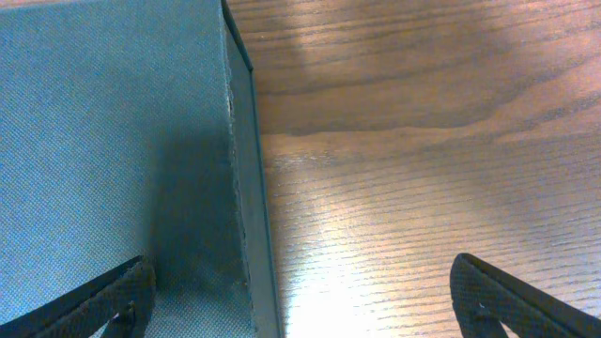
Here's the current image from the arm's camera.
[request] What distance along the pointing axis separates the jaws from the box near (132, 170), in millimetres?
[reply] Around 35 mm forward.
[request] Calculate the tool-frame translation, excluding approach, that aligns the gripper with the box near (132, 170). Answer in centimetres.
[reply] It's 6.4 cm to the left and 2.1 cm up.
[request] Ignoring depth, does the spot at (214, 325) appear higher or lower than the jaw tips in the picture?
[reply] In the picture, the spot at (214, 325) appears lower than the jaw tips.
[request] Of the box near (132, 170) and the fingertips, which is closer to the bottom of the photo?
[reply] The fingertips are nearer the bottom of the photo than the box near (132, 170).
